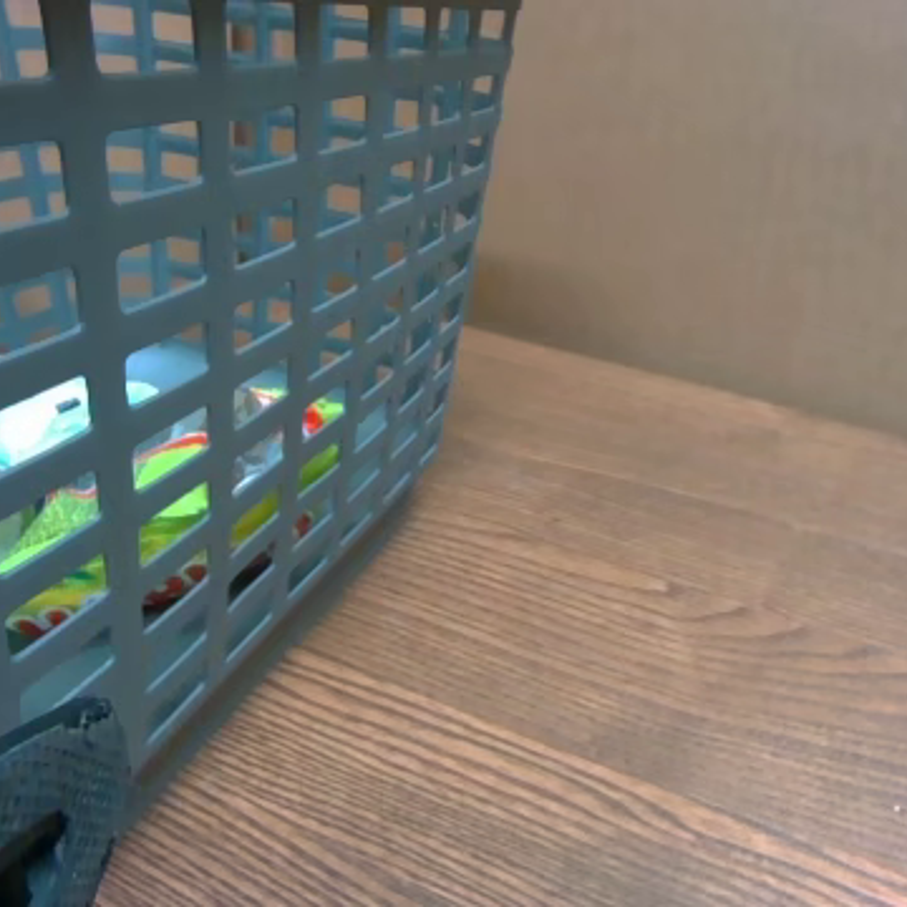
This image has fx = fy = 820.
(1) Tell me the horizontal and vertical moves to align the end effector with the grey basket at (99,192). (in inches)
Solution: 3.8 to the left, 1.8 up
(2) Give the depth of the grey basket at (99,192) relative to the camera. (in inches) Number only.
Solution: 7.0
